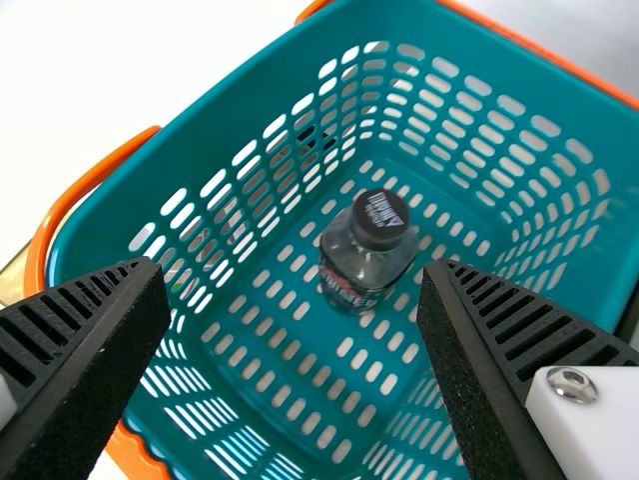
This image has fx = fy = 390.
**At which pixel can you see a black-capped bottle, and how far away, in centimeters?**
(366, 256), 27.0 cm

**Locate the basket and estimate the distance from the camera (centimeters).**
(229, 100), 25.2 cm

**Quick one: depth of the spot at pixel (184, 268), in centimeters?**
31.4

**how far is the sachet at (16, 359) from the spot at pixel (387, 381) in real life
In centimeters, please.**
not in view

